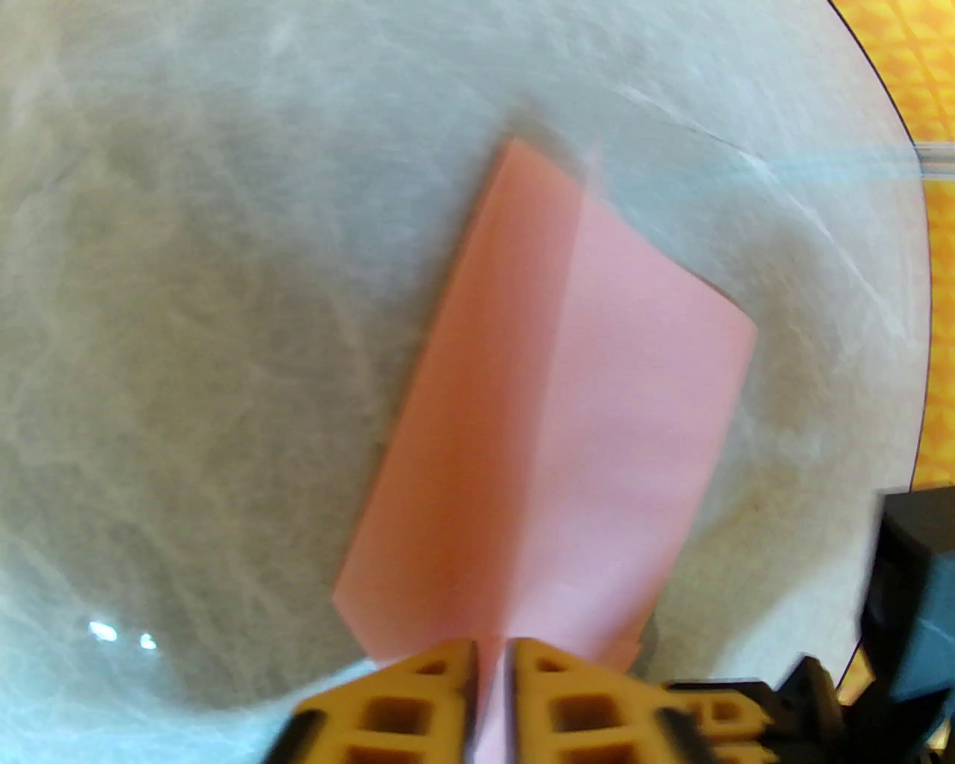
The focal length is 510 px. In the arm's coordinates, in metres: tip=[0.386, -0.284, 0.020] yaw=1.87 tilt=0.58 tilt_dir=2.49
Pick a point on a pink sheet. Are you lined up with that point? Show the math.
Pink sheet: pixel (552, 457)
Spot straight below the gripper: (430, 613)
Gap right in the image ≈ 0.029 m
Gap up in the image ≈ 0.031 m
Image right, in the arm's axes = (cos(yaw), sin(yaw)) = (cos(1.87), sin(1.87)) = (-0.295, 0.956)
Image up, in the arm's axes = (-sin(yaw), cos(yaw)) = (-0.956, -0.295)
Move = gap right × image right + gap up × image up = 0.029 × (-0.295, 0.956) + 0.031 × (-0.956, -0.295) = (-0.038, 0.019) m
Target = tip + move = (0.386, -0.284) + (-0.038, 0.019) = (0.348, -0.265) m
Distance to move = √((-0.038)² + 0.019²) = 0.042 m
Lined up (within 0.02 m)? 0.042 ≥ 0.02, so no
